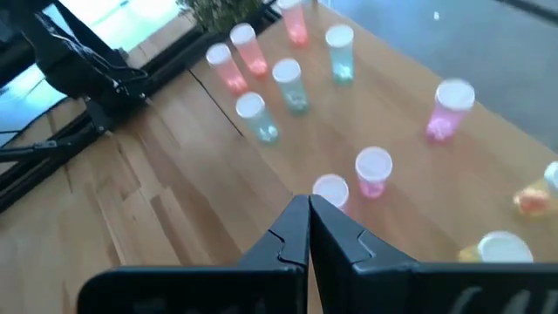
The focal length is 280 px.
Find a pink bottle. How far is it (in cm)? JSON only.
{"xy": [454, 91], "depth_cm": 21.6}
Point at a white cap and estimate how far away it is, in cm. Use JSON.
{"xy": [502, 248], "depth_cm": 17.1}
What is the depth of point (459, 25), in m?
1.470
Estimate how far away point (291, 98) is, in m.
0.287
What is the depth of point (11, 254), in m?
0.523
